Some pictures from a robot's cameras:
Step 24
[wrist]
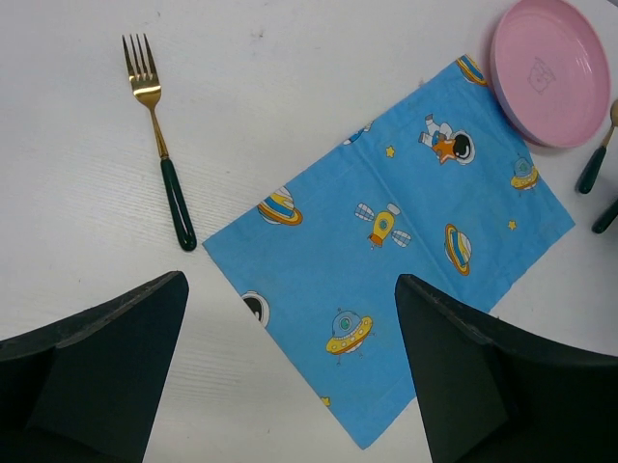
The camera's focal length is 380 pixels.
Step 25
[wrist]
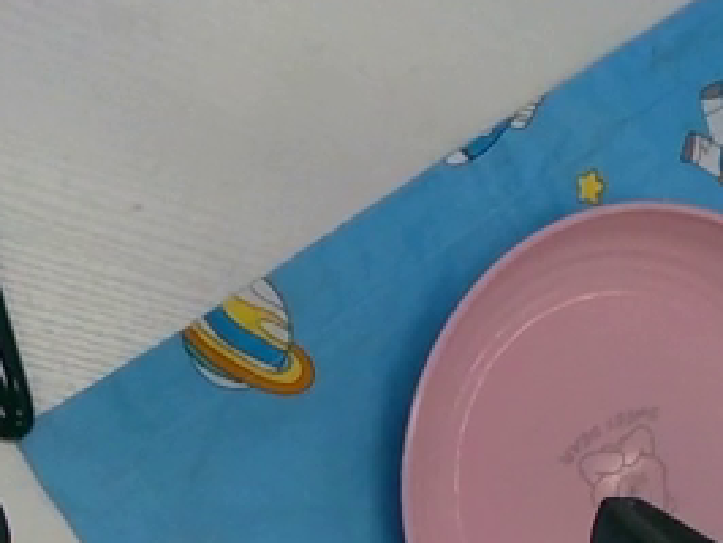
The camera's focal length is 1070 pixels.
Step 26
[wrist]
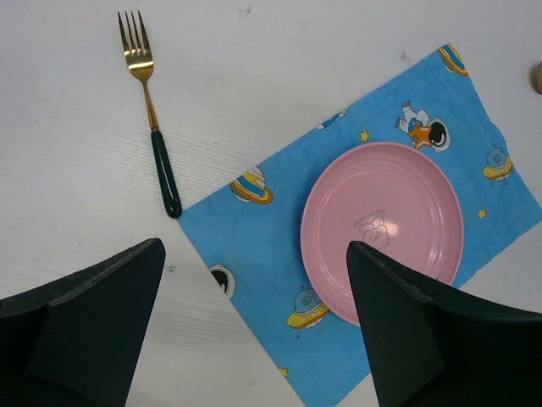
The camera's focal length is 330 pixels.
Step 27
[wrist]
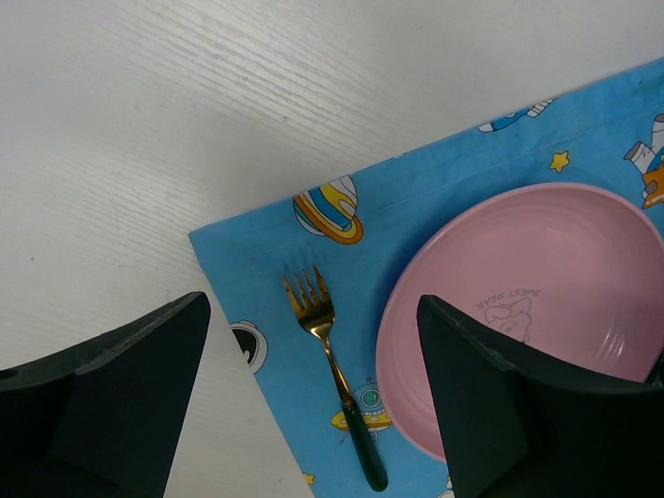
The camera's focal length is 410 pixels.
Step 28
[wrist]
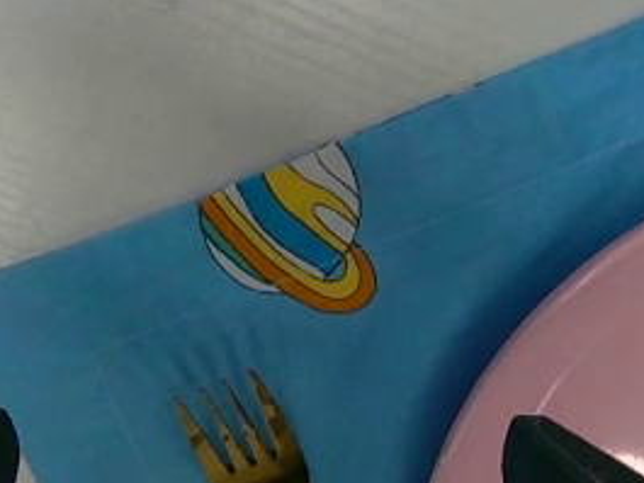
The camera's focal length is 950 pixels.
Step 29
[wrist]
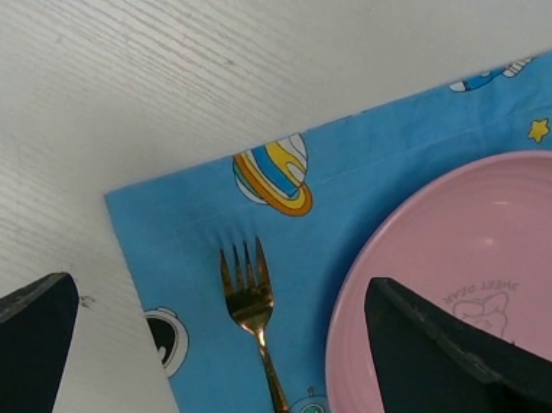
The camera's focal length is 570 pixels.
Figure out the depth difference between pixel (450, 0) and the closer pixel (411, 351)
approx. 17cm
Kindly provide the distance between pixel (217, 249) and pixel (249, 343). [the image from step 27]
approx. 6cm
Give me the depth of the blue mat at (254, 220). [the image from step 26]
approx. 34cm
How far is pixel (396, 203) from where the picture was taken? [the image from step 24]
approx. 41cm
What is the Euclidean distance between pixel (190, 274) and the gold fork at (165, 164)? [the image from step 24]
approx. 10cm
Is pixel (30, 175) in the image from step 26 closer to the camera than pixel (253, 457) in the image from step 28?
no
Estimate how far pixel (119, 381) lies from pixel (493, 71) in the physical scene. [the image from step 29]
approx. 24cm
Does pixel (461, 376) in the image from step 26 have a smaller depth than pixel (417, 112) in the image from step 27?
yes
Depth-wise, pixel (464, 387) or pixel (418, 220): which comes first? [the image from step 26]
pixel (464, 387)
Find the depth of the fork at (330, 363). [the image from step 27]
approx. 26cm
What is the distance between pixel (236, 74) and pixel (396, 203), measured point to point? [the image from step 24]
approx. 21cm
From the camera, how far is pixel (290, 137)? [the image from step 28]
approx. 21cm
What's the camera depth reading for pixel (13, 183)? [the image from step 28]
approx. 21cm
